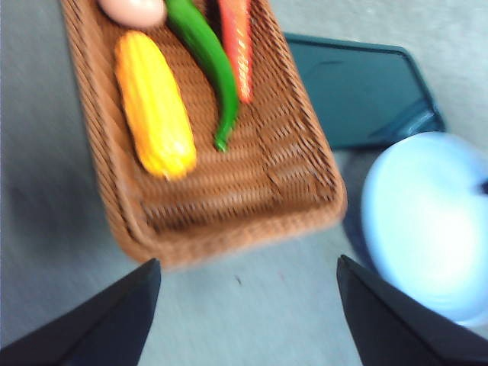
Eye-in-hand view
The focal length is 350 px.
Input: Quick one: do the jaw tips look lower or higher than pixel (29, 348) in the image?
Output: higher
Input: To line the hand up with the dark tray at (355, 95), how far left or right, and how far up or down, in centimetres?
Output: 14.2 centimetres right, then 1.8 centimetres up
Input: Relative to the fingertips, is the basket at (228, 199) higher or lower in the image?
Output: higher
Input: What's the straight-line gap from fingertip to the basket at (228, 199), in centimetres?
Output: 19.7 centimetres
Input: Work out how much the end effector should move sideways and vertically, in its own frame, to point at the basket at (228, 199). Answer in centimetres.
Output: 2.1 centimetres left, then 5.4 centimetres down
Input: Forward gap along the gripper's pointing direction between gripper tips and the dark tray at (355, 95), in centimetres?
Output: 37.5 centimetres
